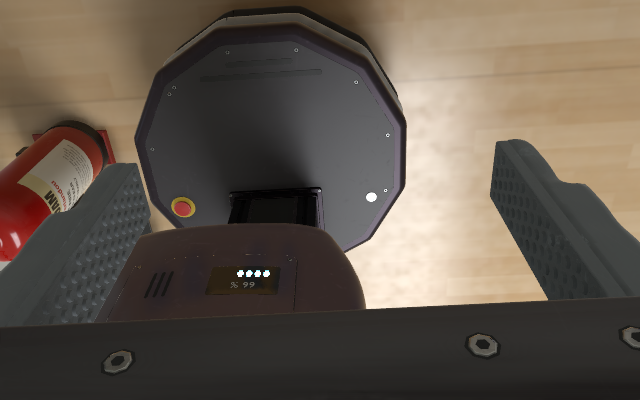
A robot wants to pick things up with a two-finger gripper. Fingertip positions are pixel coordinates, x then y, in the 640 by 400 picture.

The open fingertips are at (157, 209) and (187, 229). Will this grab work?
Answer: No

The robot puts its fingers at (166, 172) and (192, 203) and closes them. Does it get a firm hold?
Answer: No

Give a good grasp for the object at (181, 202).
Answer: [[168, 202], [196, 213]]

